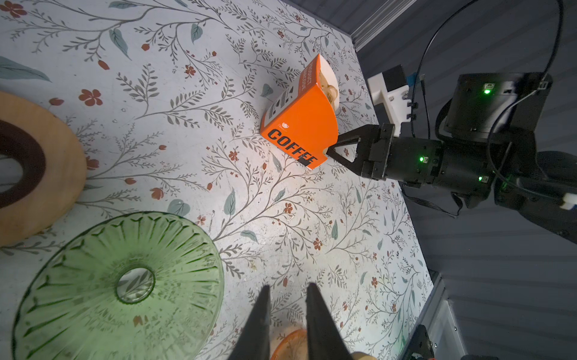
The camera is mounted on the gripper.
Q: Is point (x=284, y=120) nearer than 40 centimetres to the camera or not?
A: Yes.
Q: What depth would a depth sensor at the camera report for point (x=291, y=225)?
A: Approx. 30.0 centimetres.
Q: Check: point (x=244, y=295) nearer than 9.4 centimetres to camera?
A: No.
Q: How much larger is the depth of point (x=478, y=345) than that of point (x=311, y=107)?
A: Approx. 31.9 centimetres.
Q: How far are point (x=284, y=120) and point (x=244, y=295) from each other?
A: Approx. 20.7 centimetres.
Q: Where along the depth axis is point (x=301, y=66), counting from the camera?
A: Approx. 41.4 centimetres.
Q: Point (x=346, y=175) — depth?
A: Approx. 41.8 centimetres.
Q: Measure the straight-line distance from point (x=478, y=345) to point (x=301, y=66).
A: Approx. 83.6 centimetres.
